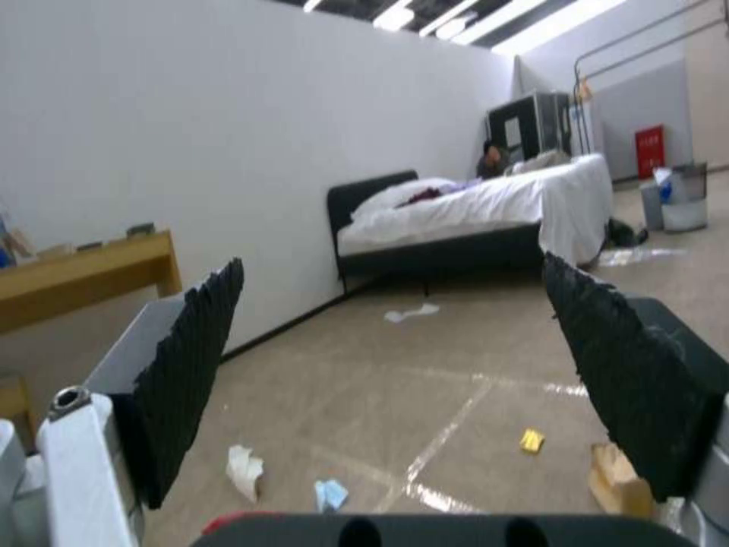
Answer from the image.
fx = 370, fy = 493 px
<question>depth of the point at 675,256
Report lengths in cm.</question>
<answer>217.6 centimetres</answer>
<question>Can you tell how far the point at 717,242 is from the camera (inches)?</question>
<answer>86.7 inches</answer>
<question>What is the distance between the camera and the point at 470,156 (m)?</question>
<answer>5.398 metres</answer>
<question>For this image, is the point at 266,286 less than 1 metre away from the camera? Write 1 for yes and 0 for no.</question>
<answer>0</answer>
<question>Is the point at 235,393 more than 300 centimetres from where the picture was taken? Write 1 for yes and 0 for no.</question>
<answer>0</answer>
